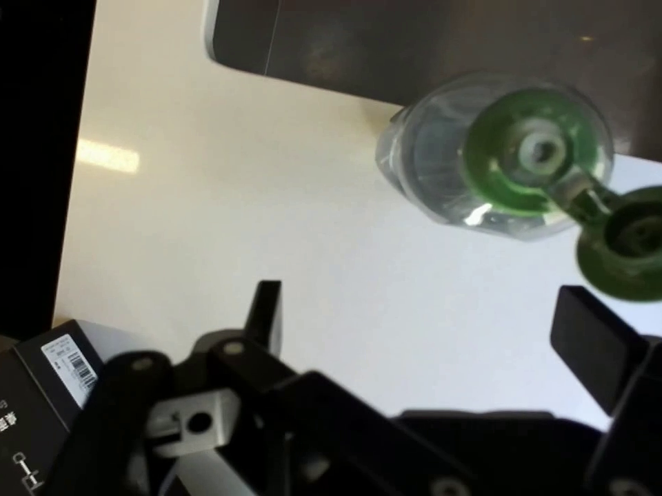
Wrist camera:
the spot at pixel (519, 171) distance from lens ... 11.8 cm
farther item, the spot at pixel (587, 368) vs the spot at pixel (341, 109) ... the spot at pixel (341, 109)
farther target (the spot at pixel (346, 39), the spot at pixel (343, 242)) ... the spot at pixel (346, 39)
